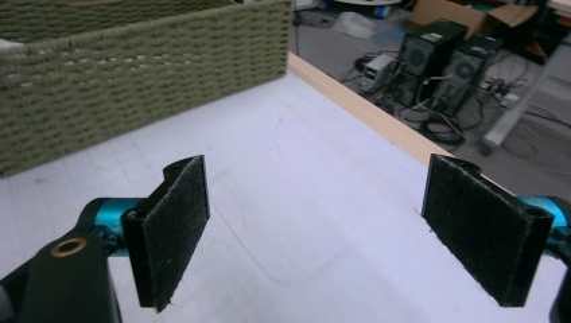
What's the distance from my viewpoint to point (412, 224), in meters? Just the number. 0.290
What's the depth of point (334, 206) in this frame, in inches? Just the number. 11.7
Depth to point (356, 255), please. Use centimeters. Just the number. 26.2
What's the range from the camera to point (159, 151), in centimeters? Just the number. 33.6
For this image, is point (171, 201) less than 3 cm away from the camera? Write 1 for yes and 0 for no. 0
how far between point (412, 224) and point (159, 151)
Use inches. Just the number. 11.2
